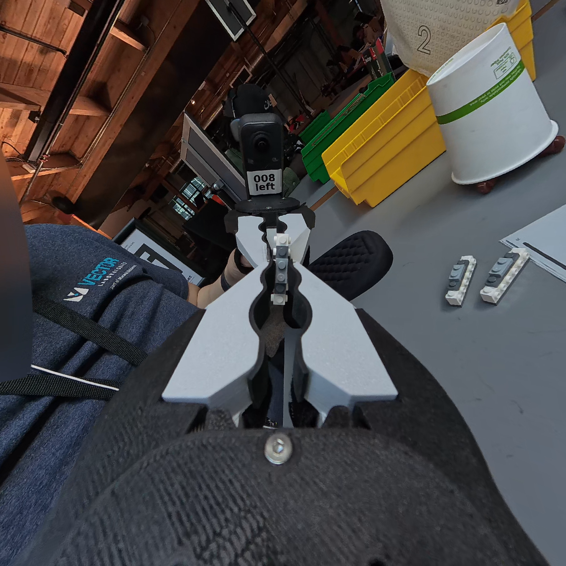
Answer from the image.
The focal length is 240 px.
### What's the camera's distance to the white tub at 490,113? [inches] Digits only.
8.7

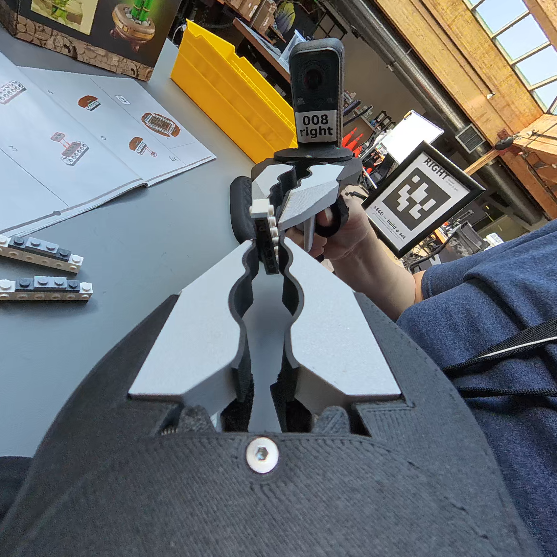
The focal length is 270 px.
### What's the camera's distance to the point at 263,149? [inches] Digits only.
21.5

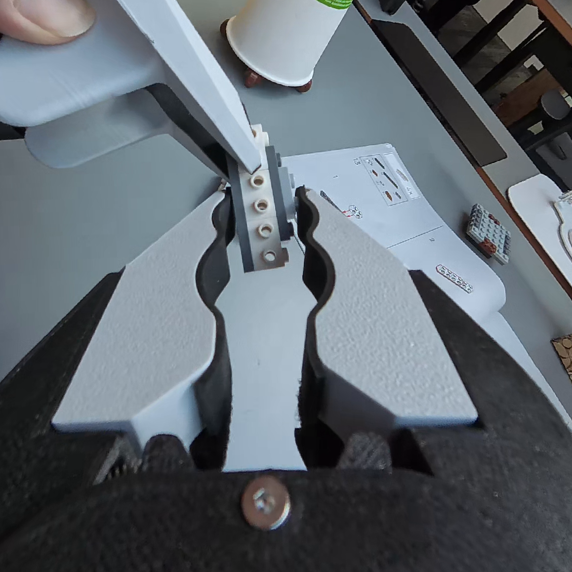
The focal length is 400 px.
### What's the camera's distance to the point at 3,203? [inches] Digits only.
7.6

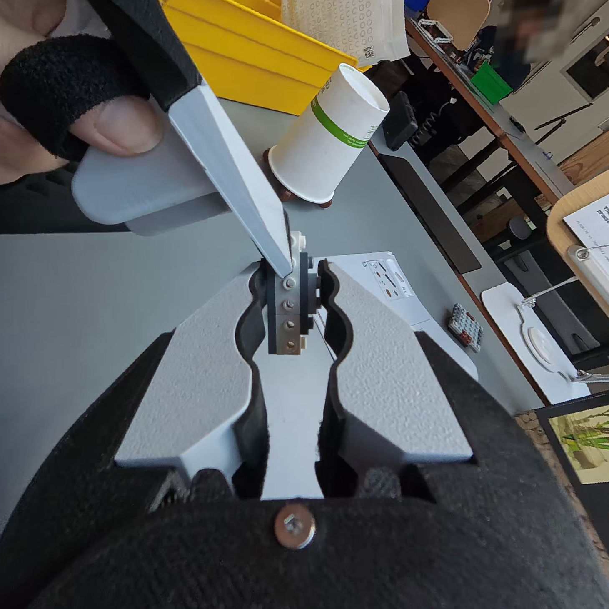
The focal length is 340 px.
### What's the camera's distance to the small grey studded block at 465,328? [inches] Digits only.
16.5

